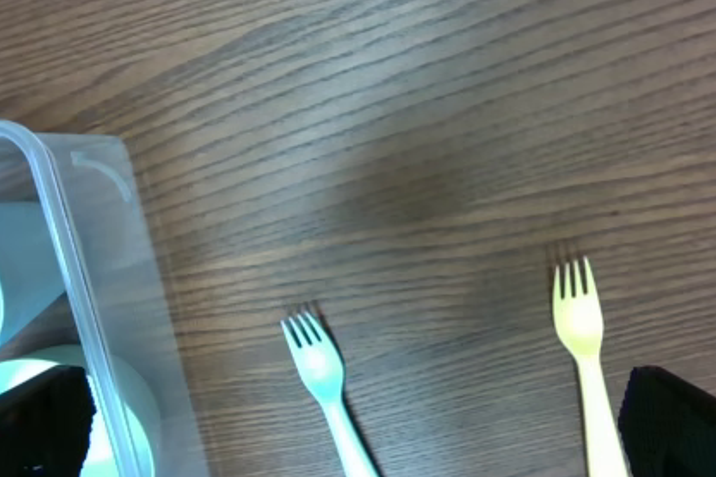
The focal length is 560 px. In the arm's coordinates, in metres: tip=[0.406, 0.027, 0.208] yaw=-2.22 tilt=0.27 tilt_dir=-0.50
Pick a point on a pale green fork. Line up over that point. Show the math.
Pale green fork: at (577, 307)
Spot straight below the gripper: (366, 196)
Gap right in the picture ≈ 0.115 m
Gap up in the picture ≈ -0.057 m
Picture right, in the arm's axes = (cos(yaw), sin(yaw)) = (cos(-2.22), sin(-2.22)) = (-0.605, -0.797)
Picture up, in the arm's axes = (-sin(yaw), cos(yaw)) = (0.797, -0.605)
Move = gap right × picture right + gap up × picture up = 0.115 × (-0.605, -0.797) + (-0.057) × (0.797, -0.605) = (-0.115, -0.057) m
New position = tip + move = (0.406, 0.027) + (-0.115, -0.057) = (0.291, -0.030) m
Length of the move = √((-0.115)² + (-0.057)²) = 0.128 m
Lined up before moving (within 0.02 m)? 0.128 ≥ 0.02, so no
